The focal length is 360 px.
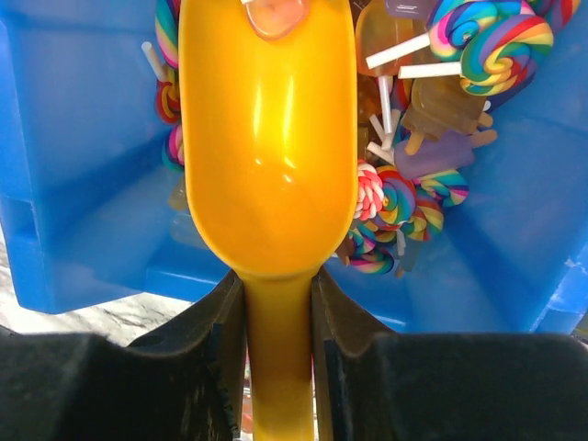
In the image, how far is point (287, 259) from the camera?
12.3 centimetres

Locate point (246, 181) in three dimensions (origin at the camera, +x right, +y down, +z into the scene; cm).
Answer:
(-2.0, -1.6, 14.0)

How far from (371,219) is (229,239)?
0.212 ft

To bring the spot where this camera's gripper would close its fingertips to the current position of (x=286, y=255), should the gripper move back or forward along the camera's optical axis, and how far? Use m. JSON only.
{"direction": "back", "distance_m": 0.025}

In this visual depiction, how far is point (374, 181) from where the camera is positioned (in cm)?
14.0

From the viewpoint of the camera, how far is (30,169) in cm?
9.0

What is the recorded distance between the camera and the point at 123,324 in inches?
10.27

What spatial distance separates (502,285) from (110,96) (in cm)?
13.5

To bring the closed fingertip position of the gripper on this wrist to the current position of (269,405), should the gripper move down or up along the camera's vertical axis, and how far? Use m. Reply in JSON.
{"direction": "down", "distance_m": 0.043}

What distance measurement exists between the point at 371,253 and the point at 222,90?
0.345ft

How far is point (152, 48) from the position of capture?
0.131 metres

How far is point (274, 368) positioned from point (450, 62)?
0.364 feet

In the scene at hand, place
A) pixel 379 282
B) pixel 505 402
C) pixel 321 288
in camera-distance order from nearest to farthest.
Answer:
pixel 505 402
pixel 321 288
pixel 379 282

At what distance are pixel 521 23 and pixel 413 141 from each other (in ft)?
0.145

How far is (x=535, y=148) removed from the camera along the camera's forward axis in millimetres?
101

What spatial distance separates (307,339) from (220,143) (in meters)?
0.078

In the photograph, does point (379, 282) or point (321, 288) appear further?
point (379, 282)

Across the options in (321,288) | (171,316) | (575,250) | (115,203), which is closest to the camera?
(575,250)

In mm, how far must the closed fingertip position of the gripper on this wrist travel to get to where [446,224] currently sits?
71

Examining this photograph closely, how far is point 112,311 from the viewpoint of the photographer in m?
0.256

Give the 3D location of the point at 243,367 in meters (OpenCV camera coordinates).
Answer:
(-0.016, 0.043, 0.107)

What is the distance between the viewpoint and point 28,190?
0.300 feet

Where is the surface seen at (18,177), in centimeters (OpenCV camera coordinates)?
(-7.0, -1.1, 9.0)

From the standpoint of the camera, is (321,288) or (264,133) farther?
(264,133)

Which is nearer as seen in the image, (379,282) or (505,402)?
(505,402)

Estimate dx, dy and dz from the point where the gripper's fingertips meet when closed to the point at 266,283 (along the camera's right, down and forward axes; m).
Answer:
(-0.004, 0.000, -0.030)

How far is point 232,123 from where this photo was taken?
0.139 metres
